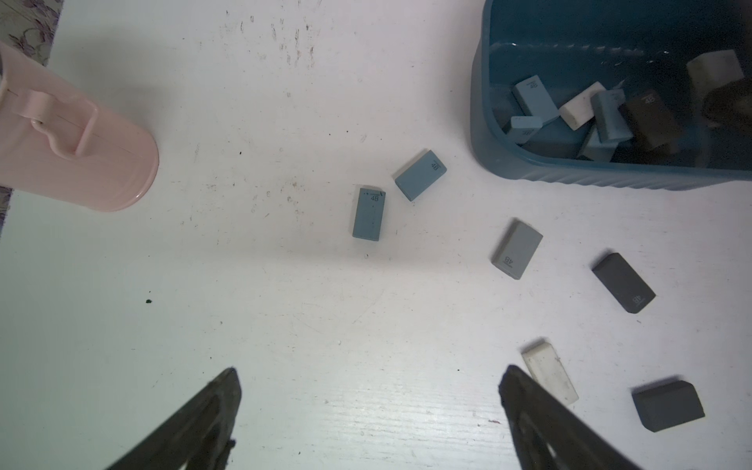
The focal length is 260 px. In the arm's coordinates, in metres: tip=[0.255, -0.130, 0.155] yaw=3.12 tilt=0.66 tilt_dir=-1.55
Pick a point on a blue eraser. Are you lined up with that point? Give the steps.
Blue eraser: pixel (366, 229)
Spot straight below the gripper: (377, 323)
Error right in the picture ~ -0.010 m
Error up in the picture ~ 0.079 m
Picture right, in the arm's axes = (cos(yaw), sin(yaw)) = (cos(3.12), sin(3.12)) = (-1.000, 0.022)
Picture up, in the arm's axes = (-sin(yaw), cos(yaw)) = (-0.022, -1.000)
Move = error right * picture right + error up * picture up = -0.010 * (-1.000, 0.022) + 0.079 * (-0.022, -1.000) = (0.008, -0.079) m
New position = tip + move = (0.255, -0.130) + (0.008, -0.079) = (0.263, -0.209) m
Length of the move = sqrt(0.008**2 + (-0.079)**2) = 0.079 m
Lined up (within 0.02 m)? 0.079 >= 0.02, so no
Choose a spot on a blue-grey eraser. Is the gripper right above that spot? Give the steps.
Blue-grey eraser: pixel (424, 172)
Spot straight below the gripper: (377, 323)
Error right in the picture ~ 0.045 m
Error up in the picture ~ 0.130 m
Picture right, in the arm's axes = (cos(yaw), sin(yaw)) = (cos(3.12), sin(3.12)) = (-1.000, 0.022)
Picture up, in the arm's axes = (-sin(yaw), cos(yaw)) = (-0.022, -1.000)
Move = error right * picture right + error up * picture up = 0.045 * (-1.000, 0.022) + 0.130 * (-0.022, -1.000) = (-0.048, -0.129) m
New position = tip + move = (0.255, -0.130) + (-0.048, -0.129) = (0.207, -0.259) m
Length of the move = sqrt((-0.048)**2 + (-0.129)**2) = 0.138 m
Lined up (within 0.02 m)? 0.138 >= 0.02, so no
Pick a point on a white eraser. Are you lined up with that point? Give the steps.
White eraser: pixel (541, 359)
Spot straight below the gripper: (377, 323)
Error right in the picture ~ 0.139 m
Error up in the picture ~ -0.026 m
Picture right, in the arm's axes = (cos(yaw), sin(yaw)) = (cos(3.12), sin(3.12)) = (-1.000, 0.022)
Picture up, in the arm's axes = (-sin(yaw), cos(yaw)) = (-0.022, -1.000)
Move = error right * picture right + error up * picture up = 0.139 * (-1.000, 0.022) + (-0.026) * (-0.022, -1.000) = (-0.138, 0.029) m
New position = tip + move = (0.255, -0.130) + (-0.138, 0.029) = (0.117, -0.101) m
Length of the move = sqrt((-0.138)**2 + 0.029**2) = 0.141 m
Lined up (within 0.02 m)? 0.141 >= 0.02, so no
